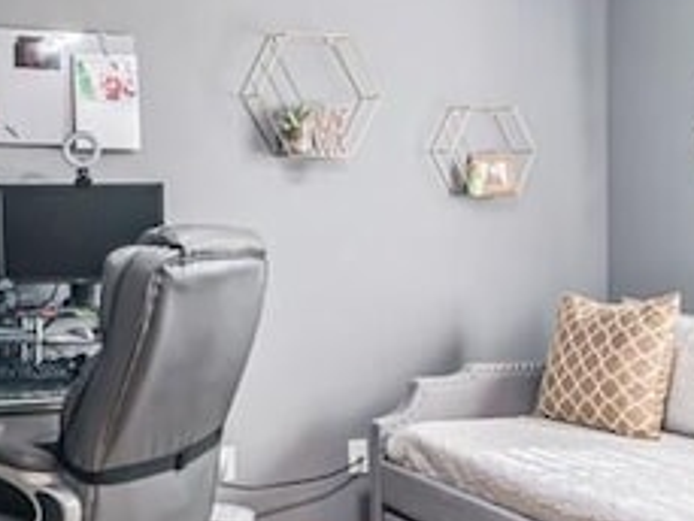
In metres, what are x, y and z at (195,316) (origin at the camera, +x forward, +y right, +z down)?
(2.00, -0.30, 0.11)

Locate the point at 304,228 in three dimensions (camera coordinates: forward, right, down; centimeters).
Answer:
(355, -16, -11)

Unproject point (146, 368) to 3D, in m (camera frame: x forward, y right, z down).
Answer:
(1.94, -0.39, 0.21)

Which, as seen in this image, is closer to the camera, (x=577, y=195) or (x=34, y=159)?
(x=34, y=159)

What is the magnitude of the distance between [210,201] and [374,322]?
760mm

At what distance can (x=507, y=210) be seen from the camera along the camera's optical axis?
3996mm

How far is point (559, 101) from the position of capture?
4.10 meters

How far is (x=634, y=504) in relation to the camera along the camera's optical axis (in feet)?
8.63

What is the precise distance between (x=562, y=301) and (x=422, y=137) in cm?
73

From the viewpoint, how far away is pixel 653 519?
8.37ft

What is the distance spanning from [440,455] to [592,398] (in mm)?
557

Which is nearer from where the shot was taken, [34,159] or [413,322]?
[34,159]

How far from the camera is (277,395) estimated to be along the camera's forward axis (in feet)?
11.5

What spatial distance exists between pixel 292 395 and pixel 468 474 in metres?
0.74

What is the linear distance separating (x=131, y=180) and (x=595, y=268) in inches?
75.6

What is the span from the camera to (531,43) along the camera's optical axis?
158 inches

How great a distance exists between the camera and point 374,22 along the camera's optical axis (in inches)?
144

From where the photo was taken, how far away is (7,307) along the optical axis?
2.87 meters

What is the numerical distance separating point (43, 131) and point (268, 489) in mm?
1427

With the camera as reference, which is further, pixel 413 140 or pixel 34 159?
pixel 413 140

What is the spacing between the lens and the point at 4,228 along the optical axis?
284cm
